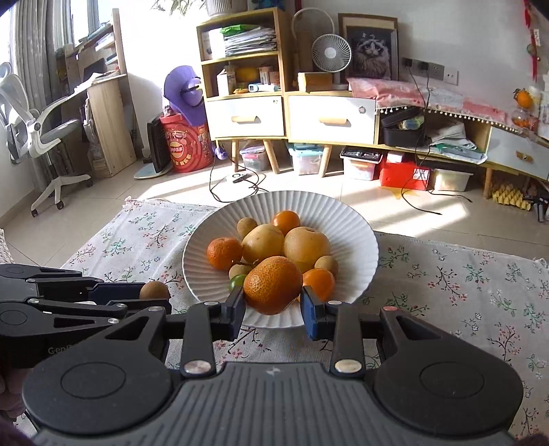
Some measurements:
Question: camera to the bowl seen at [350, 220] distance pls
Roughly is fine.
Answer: 29 cm

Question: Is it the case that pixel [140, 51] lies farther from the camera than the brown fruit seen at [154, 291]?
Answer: Yes

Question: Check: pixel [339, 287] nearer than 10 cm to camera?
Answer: No

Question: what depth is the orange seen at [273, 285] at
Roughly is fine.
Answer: 13 cm

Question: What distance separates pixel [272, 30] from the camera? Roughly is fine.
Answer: 79 cm

